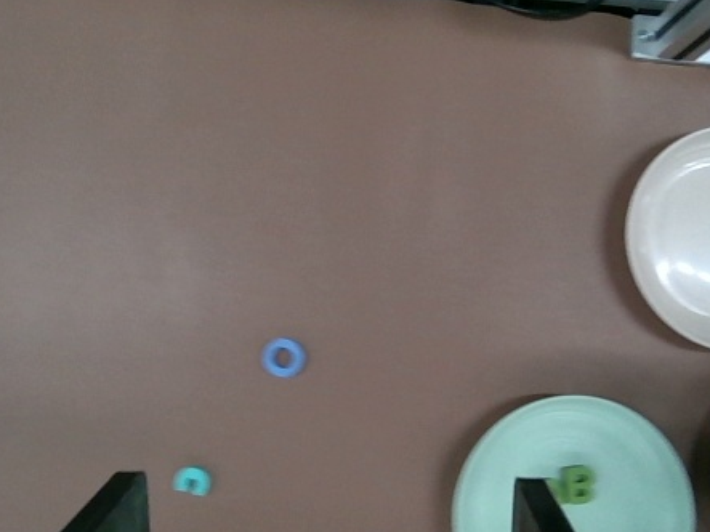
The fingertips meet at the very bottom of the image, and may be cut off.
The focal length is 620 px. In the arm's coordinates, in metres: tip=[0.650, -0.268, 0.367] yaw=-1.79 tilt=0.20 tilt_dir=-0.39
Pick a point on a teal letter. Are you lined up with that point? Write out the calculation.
Teal letter: pixel (191, 483)
Spot straight below the gripper: (346, 392)
Offset right in the image ≈ -0.131 m
Offset up in the image ≈ -0.072 m
Image right, in the arm's axes = (cos(yaw), sin(yaw)) = (cos(-1.79), sin(-1.79)) = (-0.217, -0.976)
Image up, in the arm's axes = (-sin(yaw), cos(yaw)) = (0.976, -0.217)
Move = offset right * image right + offset up * image up = -0.131 * (-0.217, -0.976) + (-0.072) * (0.976, -0.217) = (-0.042, 0.143) m
New position = tip + move = (0.650, -0.268) + (-0.042, 0.143) = (0.608, -0.125) m
Distance to move = sqrt((-0.042)^2 + 0.143^2) = 0.149 m
Lined up (within 0.02 m)? 0.149 >= 0.02, so no
